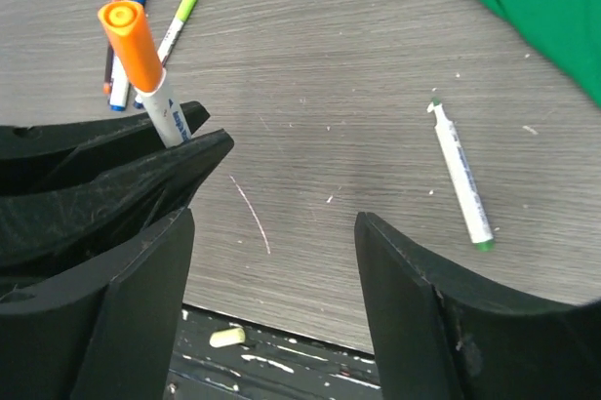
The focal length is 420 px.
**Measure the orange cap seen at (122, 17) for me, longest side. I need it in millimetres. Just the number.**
30

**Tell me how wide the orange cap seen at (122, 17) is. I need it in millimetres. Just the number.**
12

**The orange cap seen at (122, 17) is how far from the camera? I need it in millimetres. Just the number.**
117

